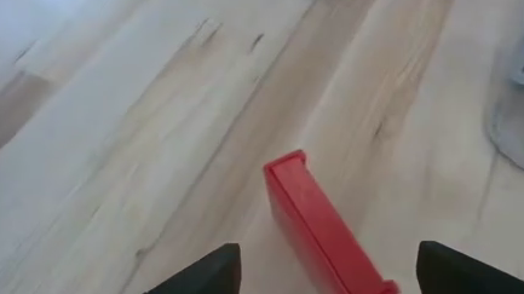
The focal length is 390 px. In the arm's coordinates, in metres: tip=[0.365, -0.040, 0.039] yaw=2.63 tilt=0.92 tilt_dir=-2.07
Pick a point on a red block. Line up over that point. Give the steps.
Red block: at (357, 292)
Spot straight below the gripper: (331, 283)
Gap right in the image: about 0.008 m
Gap up in the image: about -0.004 m
Image right, in the arm's axes = (cos(yaw), sin(yaw)) = (cos(2.63), sin(2.63)) = (-0.872, 0.490)
Image up, in the arm's axes = (-sin(yaw), cos(yaw)) = (-0.490, -0.872)
Move = gap right * image right + gap up * image up = 0.008 * (-0.872, 0.490) + (-0.004) * (-0.490, -0.872) = (-0.005, 0.007) m
Goal = tip + move = (0.365, -0.040) + (-0.005, 0.007) = (0.360, -0.033) m
Distance to move = sqrt((-0.005)^2 + 0.007^2) = 0.009 m
Lined up to begin with (within 0.02 m)? 0.009 < 0.02, so yes
